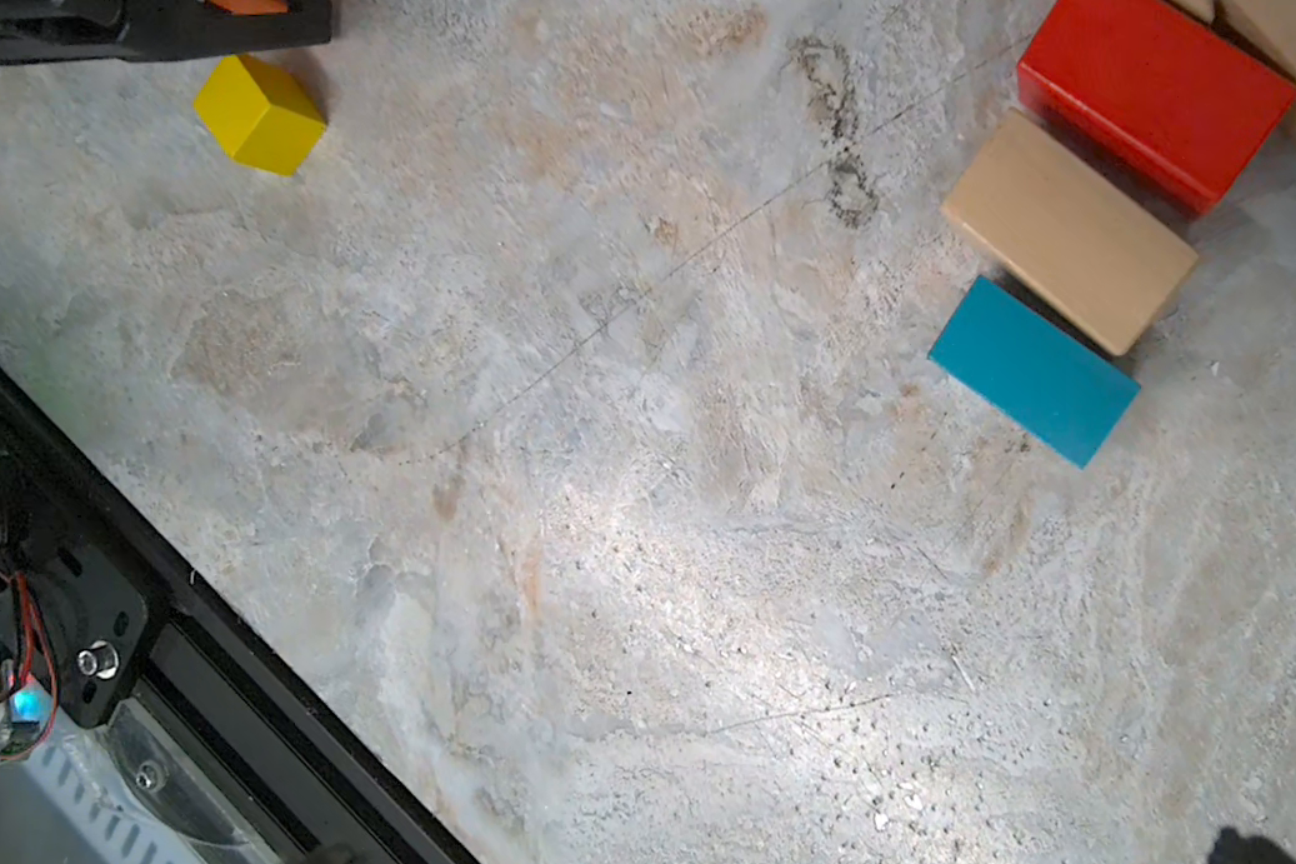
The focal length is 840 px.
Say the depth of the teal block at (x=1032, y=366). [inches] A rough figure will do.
9 inches

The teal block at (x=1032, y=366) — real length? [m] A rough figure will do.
0.05 metres

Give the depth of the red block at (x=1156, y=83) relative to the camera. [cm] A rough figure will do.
21 centimetres

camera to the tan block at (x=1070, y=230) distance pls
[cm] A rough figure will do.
21 centimetres

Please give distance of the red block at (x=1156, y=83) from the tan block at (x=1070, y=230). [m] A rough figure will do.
0.04 metres

